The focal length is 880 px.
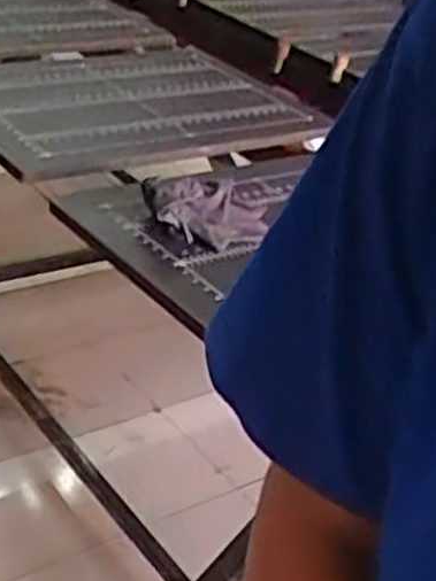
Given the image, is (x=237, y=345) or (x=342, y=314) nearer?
(x=342, y=314)

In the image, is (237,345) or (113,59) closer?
(237,345)

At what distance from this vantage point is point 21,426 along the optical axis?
7.286 ft

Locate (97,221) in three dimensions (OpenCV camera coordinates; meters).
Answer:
(-0.156, -0.089, 1.125)

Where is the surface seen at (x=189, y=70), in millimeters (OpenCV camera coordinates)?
(-59, -418, 1715)

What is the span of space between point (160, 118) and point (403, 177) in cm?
121.2

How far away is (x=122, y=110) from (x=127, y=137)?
0.373 feet

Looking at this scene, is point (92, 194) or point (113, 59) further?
point (113, 59)

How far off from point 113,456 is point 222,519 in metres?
0.317

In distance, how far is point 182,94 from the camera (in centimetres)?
162.6

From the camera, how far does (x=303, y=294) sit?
14.50 inches

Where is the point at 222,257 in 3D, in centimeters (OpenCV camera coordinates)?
(0.4, -3.9, 106.7)

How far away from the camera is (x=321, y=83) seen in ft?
5.781

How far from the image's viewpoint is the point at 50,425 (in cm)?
201.0

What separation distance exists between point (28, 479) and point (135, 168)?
1.023 m

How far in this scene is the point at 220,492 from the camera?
207.0 centimetres

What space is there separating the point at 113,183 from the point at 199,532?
3.445 ft

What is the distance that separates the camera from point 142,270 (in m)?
1.025

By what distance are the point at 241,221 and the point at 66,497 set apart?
114.6 centimetres

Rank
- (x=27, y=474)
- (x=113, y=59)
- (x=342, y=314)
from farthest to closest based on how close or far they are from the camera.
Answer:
1. (x=27, y=474)
2. (x=113, y=59)
3. (x=342, y=314)

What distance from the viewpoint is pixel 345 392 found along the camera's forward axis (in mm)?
351

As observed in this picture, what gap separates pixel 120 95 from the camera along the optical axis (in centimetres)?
155.8

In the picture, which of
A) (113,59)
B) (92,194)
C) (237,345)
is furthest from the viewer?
(113,59)
